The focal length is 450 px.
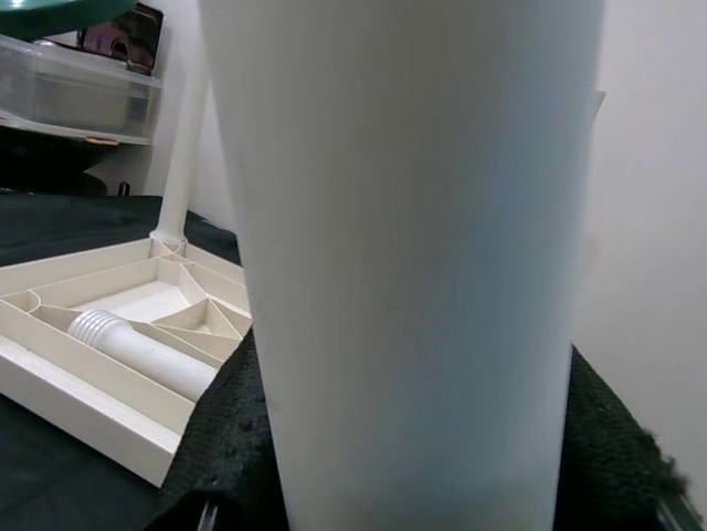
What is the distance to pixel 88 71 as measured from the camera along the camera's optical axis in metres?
0.791

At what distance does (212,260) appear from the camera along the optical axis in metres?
0.646

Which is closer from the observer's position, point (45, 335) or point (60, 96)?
point (45, 335)

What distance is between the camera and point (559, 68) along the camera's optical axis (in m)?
0.049

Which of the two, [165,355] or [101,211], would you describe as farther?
[101,211]

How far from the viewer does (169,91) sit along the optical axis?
915 millimetres

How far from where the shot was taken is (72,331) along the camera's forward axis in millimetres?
377

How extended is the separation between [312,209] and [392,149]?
0.039 ft

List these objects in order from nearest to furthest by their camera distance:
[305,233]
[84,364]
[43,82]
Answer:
[305,233] → [84,364] → [43,82]

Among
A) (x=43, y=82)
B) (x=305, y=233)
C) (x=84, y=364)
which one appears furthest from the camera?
(x=43, y=82)

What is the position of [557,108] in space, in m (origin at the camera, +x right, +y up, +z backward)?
(0.023, 0.017, -0.051)

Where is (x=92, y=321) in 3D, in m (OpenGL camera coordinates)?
(-0.228, -0.051, -0.386)

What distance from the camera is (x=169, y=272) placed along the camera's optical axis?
0.607 metres

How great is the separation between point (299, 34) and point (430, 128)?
0.017 metres

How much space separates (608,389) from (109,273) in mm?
560

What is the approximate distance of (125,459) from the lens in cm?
31.2

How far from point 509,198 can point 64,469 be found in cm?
36.9

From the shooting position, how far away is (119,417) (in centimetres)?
31.5

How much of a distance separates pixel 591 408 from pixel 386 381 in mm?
33

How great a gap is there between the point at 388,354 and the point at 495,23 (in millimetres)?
39

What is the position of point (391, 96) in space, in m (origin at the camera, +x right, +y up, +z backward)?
(0.004, 0.017, -0.047)

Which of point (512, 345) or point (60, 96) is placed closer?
point (512, 345)

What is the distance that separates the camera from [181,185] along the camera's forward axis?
0.662 metres
